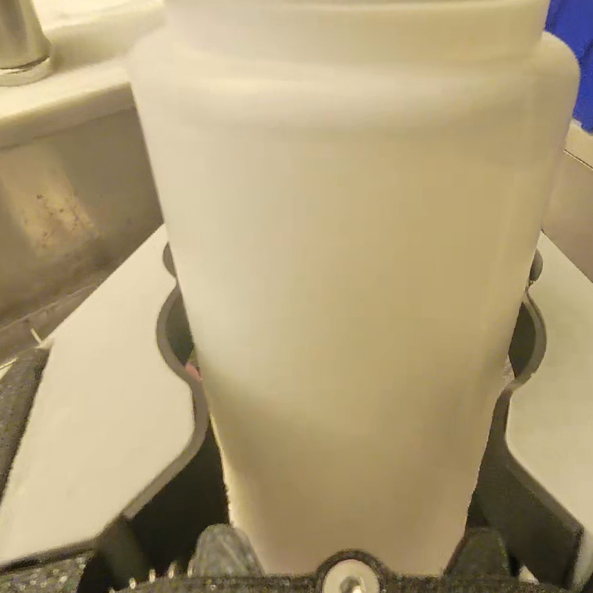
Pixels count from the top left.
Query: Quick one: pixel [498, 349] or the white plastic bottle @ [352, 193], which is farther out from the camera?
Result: Pixel [498, 349].
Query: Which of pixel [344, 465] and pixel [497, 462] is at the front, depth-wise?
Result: Pixel [497, 462].
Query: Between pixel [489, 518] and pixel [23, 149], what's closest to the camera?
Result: Pixel [489, 518].
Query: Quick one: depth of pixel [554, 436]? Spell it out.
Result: Seventy millimetres.
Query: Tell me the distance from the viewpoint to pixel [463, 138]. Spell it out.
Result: Fifty-six millimetres.
